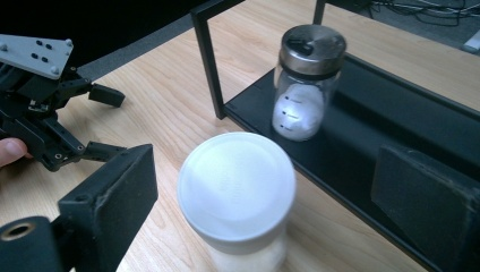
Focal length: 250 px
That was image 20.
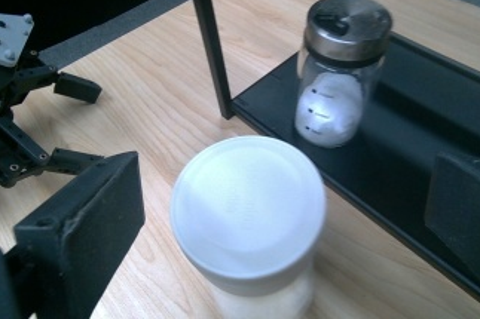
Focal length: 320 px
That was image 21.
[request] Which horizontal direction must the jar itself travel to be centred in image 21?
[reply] Left.
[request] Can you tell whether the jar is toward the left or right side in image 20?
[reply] Right.
